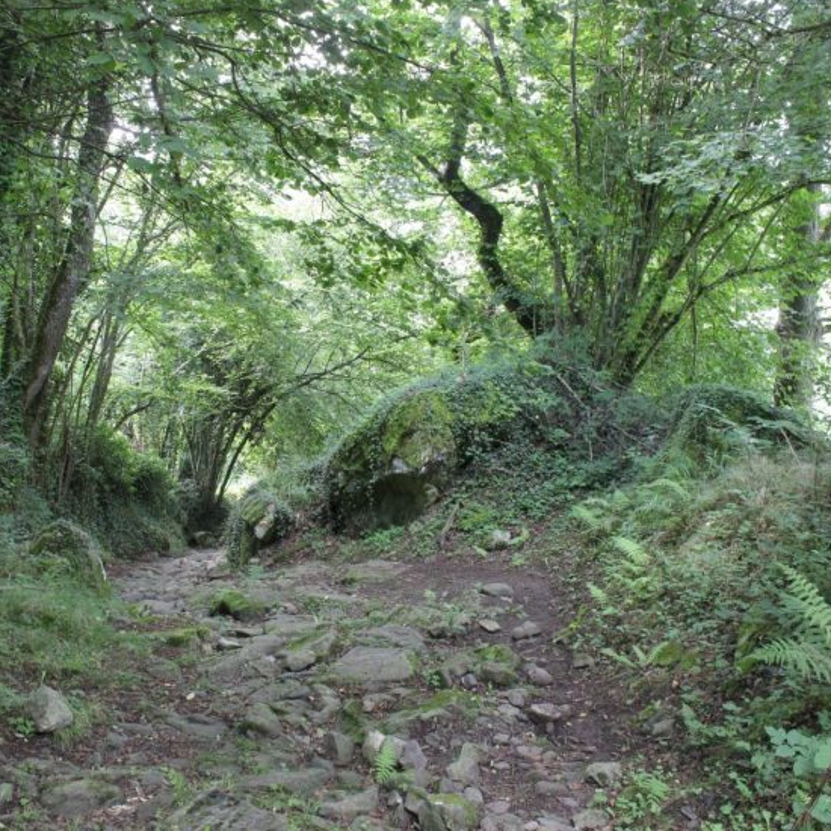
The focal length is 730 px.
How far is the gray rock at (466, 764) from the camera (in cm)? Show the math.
Opposite edges: (464, 743), (464, 787)
Actual size: about 23.0 cm
Size in pixels = 787 - 743 = 44 px
Distance = focal length * actual size / size in pixels = 730 * 23.0 / 44 = 381.6 cm
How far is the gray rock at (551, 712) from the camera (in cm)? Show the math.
Opposite edges: (526, 712), (570, 712)
Actual size: about 26.7 cm
Size in pixels = 570 - 526 = 44 px
Distance = focal length * actual size / size in pixels = 730 * 26.7 / 44 = 443.0 cm
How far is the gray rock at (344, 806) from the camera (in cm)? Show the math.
Opposite edges: (318, 811), (379, 800)
Actual size: about 28.7 cm
Size in pixels = sqrt((379 - 318)^2 + (811 - 800)^2) = 62 px
Distance = focal length * actual size / size in pixels = 730 * 28.7 / 62 = 337.9 cm
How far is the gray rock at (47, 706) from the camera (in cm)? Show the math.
Opposite edges: (40, 685), (58, 731)
Actual size: about 27.5 cm
Size in pixels = sqrt((58 - 40)^2 + (731 - 685)^2) = 49 px
Distance = focal length * actual size / size in pixels = 730 * 27.5 / 49 = 409.7 cm
